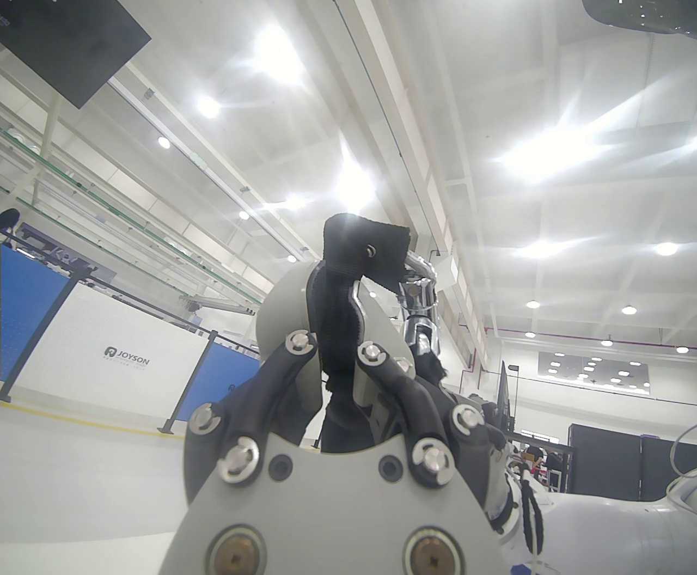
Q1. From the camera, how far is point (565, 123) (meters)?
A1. Somewhere near 3.174 m.

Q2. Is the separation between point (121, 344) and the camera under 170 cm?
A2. No.

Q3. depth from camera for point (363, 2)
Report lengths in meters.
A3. Maybe 2.593 m.

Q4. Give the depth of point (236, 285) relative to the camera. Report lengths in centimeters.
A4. Depth: 666.7 cm.

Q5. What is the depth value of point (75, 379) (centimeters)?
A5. Depth: 217.2 cm.

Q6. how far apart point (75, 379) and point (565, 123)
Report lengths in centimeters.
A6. Roughly 618.9 cm in a straight line.

